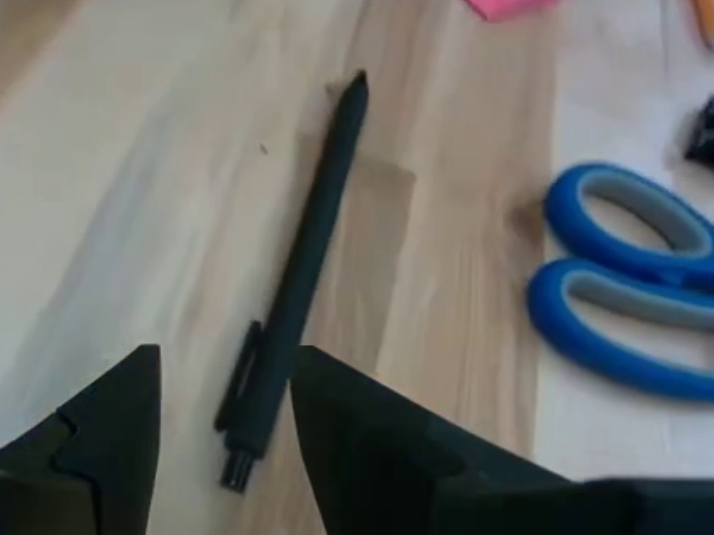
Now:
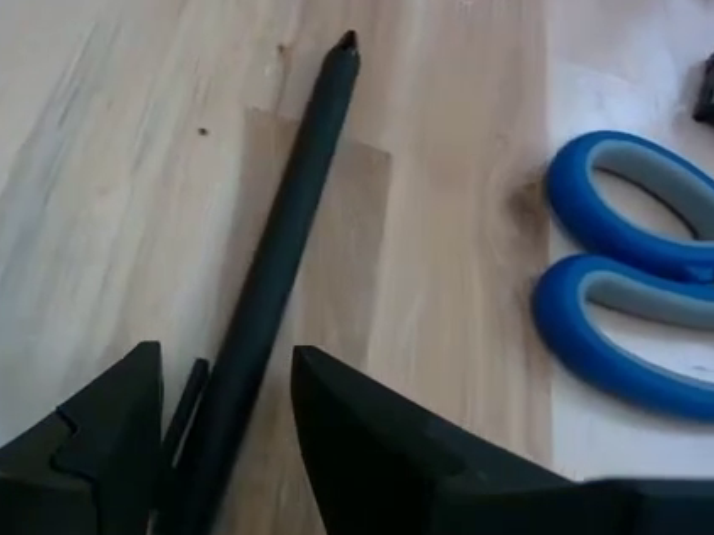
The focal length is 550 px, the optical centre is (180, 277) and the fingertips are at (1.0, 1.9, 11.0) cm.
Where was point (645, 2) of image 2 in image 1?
[649, 60]
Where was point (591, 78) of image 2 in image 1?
[594, 120]
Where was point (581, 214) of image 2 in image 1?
[570, 226]
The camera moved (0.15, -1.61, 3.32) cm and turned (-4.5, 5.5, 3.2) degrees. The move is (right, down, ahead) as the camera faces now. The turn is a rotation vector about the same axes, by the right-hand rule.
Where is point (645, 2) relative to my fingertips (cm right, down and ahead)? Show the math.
Match in image 1: (649, 60)
Lens distortion: small
Without the rotation = (649, 60) rotated by (4.5, -5.5, -3.2) degrees = (566, 3)
Disparity in x = 566 - 645 = -79 px
Pixels from centre = 566 - 180 = 386 px
Depth = (focal length * move right - pixels from centre * move ahead) / disparity = (550 * 0.15 - 386 * 3.32) / (-79) = (82.5 - 1281.52) / (-79) = -1199.02 / (-79) = 15.2 cm
Right of the camera ≈ 13.0 cm
Down from the camera ≈ -7.7 cm
Offset = (right, down, depth) - fingertips = (13.0, -7.7, 15.2) - (1.0, 1.9, 11.0) = (12.0, -9.6, 4.2) cm
Is that point where the fingertips would close? no
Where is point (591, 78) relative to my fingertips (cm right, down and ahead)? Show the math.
Match in image 1: (594, 120)
Lens distortion: small
Without the rotation = (594, 120) rotated by (4.5, -5.5, -3.2) degrees = (516, 63)
Disparity in x = 516 - 591 = -75 px
Pixels from centre = 516 - 180 = 336 px
Depth = (focal length * move right - pixels from centre * move ahead) / disparity = (550 * 0.15 - 336 * 3.32) / (-75) = (82.5 - 1115.52) / (-75) = -1033.02 / (-75) = 13.8 cm
Right of the camera = (x - centre x) * depth / focal length = (591 - 180) * 13.8 / 550 = 10.3 cm
Down from the camera = (y - centre y) * depth / focal length = (78 - 277) * 13.8 / 550 = -5.0 cm
Offset = (right, down, depth) - fingertips = (10.3, -5.0, 13.8) - (1.0, 1.9, 11.0) = (9.3, -6.9, 2.8) cm
Is that point where the fingertips would close? no
